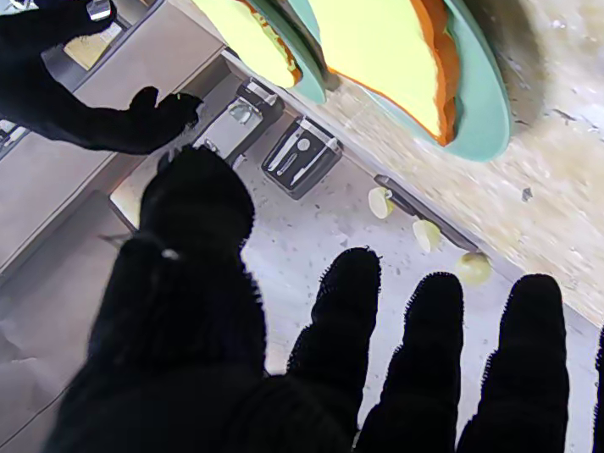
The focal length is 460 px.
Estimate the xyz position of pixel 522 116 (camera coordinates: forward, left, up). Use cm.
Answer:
(22.5, -11.4, 5.7)

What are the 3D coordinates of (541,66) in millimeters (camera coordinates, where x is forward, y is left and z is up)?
(180, -101, 68)

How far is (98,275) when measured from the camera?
79.7cm

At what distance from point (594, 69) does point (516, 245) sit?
30.5 centimetres

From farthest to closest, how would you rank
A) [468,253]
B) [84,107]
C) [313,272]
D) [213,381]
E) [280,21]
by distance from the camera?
[313,272], [468,253], [280,21], [84,107], [213,381]

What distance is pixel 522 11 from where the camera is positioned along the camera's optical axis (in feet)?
0.538

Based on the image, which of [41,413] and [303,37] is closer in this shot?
[303,37]

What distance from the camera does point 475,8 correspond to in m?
0.186

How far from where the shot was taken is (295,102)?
0.751 metres

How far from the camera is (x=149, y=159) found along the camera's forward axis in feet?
2.751

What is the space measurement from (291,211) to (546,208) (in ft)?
1.481

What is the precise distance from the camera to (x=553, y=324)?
12.0cm

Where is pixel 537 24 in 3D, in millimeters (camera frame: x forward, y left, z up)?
(163, -89, 77)

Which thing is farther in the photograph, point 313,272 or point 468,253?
point 313,272

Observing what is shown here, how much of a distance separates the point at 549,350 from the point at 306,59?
0.377 metres

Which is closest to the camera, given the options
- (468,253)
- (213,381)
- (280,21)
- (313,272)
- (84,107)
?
(213,381)

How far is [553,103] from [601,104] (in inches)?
1.08

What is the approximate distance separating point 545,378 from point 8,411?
84.5cm

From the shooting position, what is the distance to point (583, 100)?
17.6cm

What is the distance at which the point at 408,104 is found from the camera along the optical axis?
0.279 meters

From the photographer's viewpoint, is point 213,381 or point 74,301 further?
point 74,301

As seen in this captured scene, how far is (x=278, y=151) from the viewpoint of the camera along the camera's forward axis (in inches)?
29.35

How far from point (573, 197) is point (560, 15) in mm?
138
